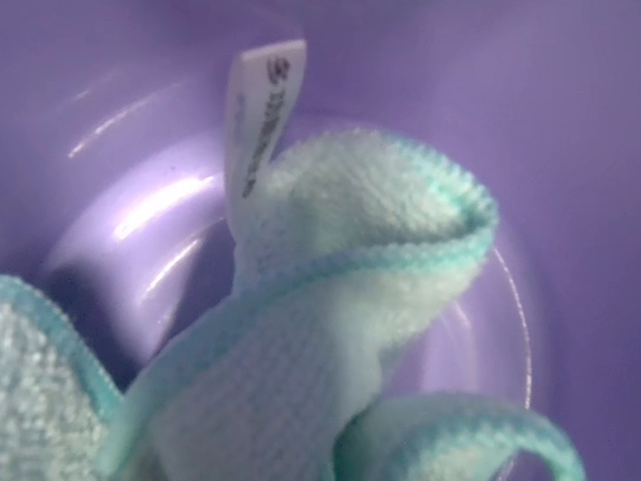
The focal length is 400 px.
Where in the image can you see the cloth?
(269,373)

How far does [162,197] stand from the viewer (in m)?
0.106

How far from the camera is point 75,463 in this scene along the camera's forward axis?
0.073 m

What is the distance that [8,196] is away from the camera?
7.8 cm

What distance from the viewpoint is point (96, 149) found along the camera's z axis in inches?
3.54
